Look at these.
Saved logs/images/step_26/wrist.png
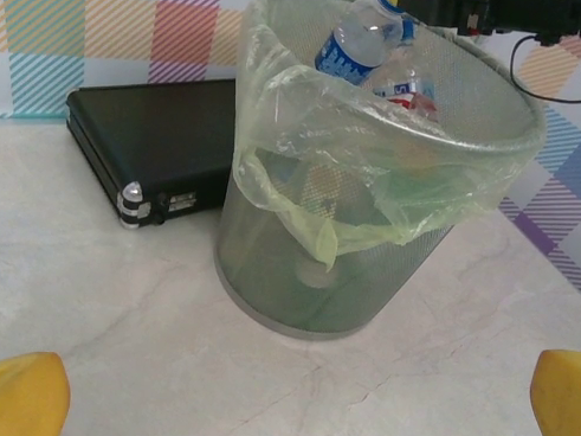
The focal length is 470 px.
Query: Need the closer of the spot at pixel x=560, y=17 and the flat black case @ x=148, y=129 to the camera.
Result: The spot at pixel x=560, y=17
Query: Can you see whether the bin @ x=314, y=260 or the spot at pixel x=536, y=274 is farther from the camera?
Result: The spot at pixel x=536, y=274
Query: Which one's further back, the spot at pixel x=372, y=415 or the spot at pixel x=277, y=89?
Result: The spot at pixel x=372, y=415
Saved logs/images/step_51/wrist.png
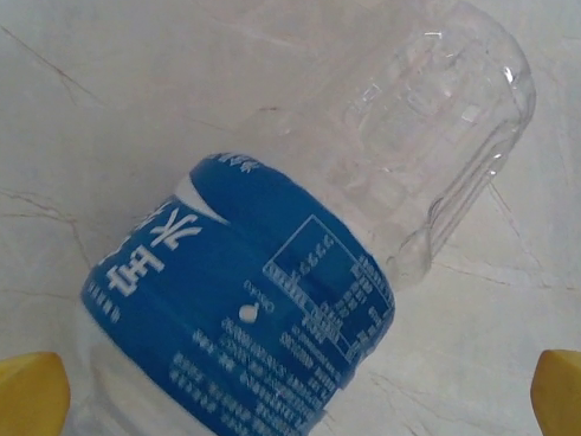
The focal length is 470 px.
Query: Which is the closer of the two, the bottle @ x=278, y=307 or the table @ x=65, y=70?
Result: The bottle
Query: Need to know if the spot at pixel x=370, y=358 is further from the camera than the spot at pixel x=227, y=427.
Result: Yes
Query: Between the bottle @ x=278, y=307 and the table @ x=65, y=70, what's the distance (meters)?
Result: 0.100 m
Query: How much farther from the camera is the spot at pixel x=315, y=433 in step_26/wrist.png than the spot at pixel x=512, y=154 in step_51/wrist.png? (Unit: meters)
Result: 0.233 m
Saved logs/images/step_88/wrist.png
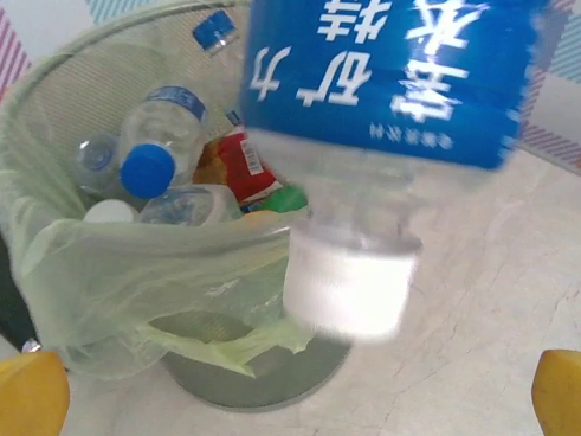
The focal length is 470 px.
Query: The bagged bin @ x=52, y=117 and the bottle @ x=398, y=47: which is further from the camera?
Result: The bagged bin
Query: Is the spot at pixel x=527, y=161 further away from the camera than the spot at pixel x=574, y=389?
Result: Yes
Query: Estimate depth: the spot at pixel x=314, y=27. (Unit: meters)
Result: 0.084 m
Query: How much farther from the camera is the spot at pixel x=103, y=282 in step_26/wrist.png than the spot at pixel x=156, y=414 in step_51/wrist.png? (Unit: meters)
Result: 0.386 m
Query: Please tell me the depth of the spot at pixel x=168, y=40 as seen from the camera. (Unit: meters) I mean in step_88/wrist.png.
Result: 0.373 m
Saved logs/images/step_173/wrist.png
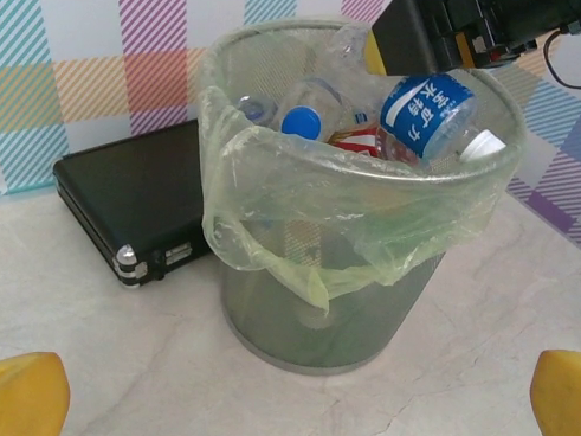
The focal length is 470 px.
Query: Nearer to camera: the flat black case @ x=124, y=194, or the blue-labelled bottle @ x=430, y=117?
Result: The blue-labelled bottle
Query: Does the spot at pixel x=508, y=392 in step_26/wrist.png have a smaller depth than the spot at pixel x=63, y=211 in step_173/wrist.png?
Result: Yes
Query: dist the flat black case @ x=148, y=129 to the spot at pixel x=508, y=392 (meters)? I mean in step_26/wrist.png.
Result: 0.521 m
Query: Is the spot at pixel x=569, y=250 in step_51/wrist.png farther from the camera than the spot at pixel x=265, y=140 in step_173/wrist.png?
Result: No
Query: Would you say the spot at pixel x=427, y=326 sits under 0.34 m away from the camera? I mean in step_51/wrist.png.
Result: Yes
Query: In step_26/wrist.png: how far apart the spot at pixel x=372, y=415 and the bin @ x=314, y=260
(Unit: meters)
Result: 0.175 m
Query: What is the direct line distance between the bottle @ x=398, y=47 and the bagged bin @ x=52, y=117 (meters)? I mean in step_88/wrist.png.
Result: 0.306 m
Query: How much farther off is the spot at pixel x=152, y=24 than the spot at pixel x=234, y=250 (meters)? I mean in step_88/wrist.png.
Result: 0.155 m
